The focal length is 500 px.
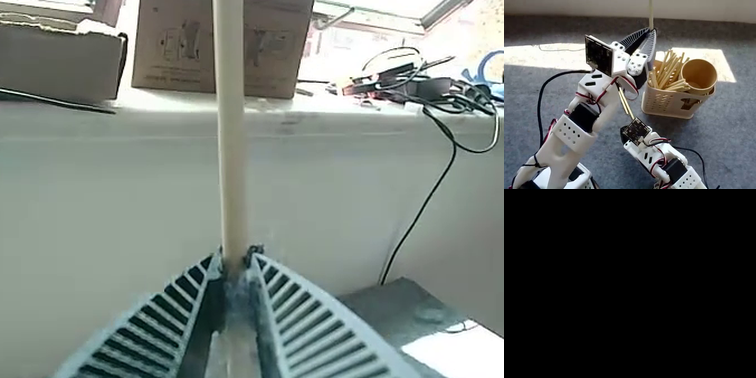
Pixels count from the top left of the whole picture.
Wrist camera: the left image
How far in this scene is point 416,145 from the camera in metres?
0.65

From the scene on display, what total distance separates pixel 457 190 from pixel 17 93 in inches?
24.50

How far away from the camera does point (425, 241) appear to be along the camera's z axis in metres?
0.76

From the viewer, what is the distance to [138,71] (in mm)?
480

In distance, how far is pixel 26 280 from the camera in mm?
437

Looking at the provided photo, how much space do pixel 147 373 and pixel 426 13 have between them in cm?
140.0

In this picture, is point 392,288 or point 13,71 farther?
point 392,288

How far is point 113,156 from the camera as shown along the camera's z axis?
0.43 metres

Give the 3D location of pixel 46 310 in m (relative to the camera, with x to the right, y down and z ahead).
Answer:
(-0.186, 0.110, 0.460)

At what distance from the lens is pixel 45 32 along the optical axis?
348 mm

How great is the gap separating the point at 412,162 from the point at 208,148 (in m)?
0.32

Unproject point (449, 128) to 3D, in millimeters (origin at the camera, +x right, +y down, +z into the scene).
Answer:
(253, -78, 650)

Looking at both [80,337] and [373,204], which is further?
[373,204]

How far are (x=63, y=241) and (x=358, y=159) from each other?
0.34 meters

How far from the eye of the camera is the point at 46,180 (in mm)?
408

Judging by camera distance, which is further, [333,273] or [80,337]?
[333,273]

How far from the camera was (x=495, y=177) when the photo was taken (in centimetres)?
80.1
